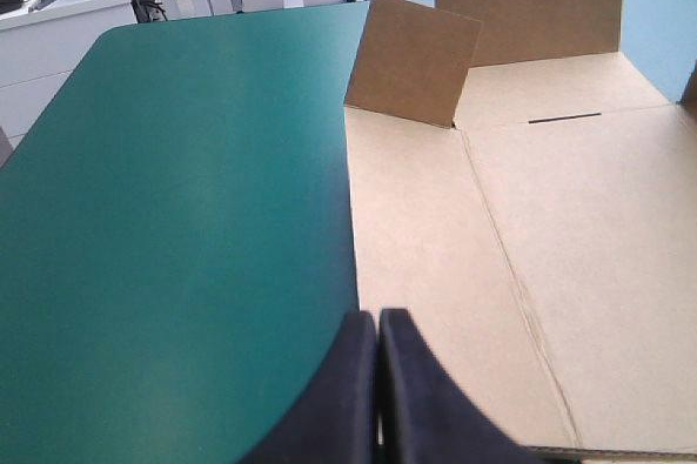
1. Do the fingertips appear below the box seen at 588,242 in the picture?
yes
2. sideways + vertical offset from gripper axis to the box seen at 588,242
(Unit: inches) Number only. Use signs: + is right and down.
[5.4, 3.3]
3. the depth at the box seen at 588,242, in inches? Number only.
14.6
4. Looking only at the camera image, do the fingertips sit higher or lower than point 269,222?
lower
